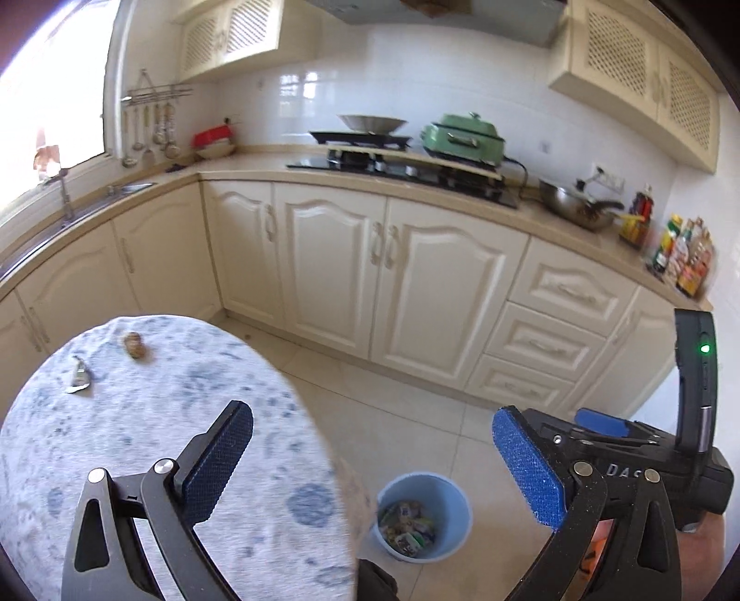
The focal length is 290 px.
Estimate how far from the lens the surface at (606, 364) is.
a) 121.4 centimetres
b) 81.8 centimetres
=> b)
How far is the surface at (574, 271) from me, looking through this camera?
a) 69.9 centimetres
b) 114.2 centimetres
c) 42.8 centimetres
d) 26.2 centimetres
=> a)
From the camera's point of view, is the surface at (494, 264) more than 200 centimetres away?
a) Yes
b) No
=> b)
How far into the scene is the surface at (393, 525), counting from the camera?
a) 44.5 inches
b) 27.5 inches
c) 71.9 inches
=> b)
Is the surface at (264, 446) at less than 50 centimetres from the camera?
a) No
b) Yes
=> b)
